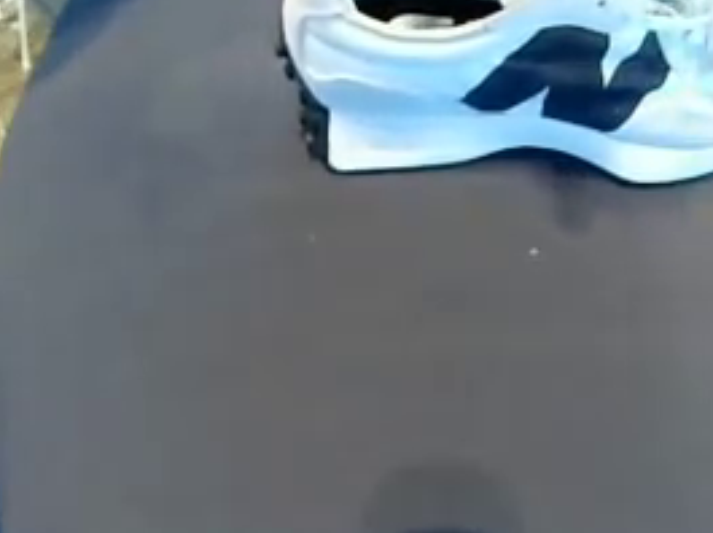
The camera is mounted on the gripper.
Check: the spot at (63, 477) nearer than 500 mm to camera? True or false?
true
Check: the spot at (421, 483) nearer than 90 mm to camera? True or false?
false
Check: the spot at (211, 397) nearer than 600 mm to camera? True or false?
true
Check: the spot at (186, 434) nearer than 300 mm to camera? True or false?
true
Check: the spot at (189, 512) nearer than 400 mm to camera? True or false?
true
